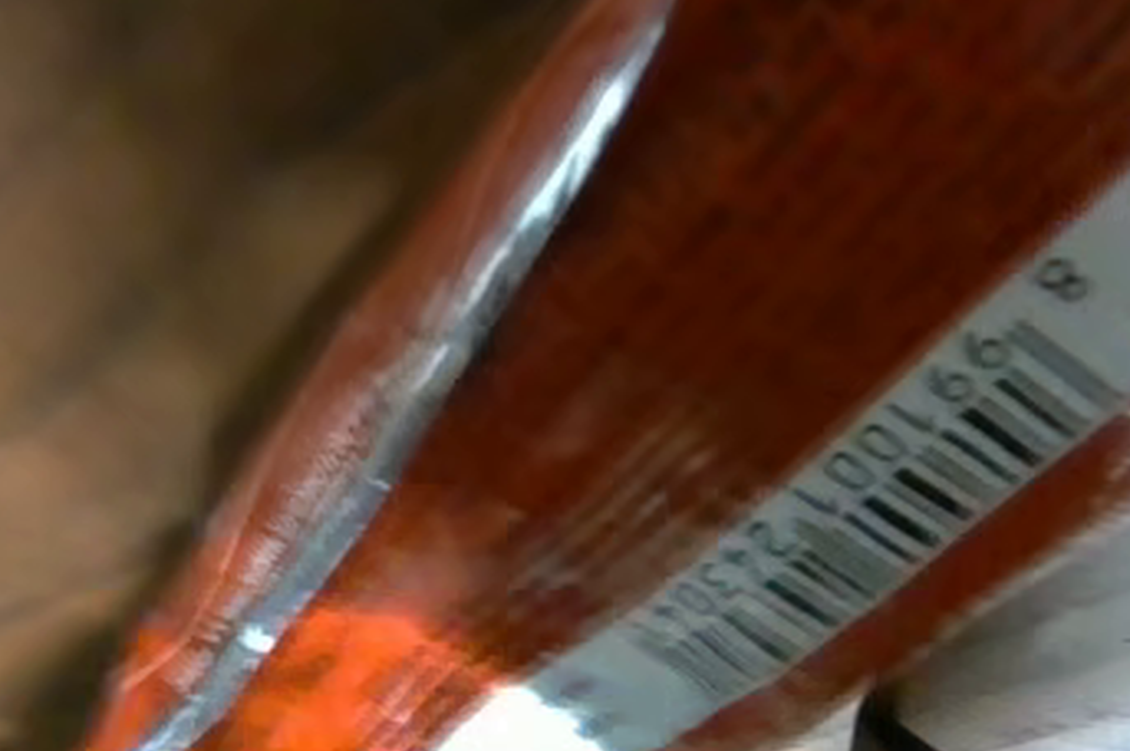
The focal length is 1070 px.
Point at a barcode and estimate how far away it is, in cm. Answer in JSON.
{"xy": [950, 456], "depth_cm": 7.1}
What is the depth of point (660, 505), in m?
0.08
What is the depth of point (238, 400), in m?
0.09
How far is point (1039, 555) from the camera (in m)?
0.07
